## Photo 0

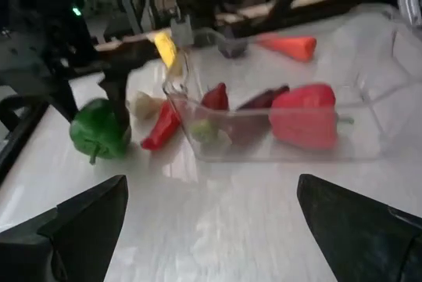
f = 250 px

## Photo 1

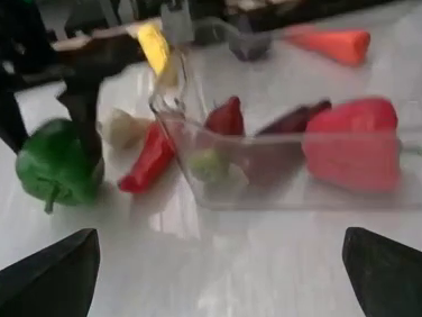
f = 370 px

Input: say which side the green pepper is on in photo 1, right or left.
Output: Left.
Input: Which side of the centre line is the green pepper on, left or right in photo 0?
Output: Left.
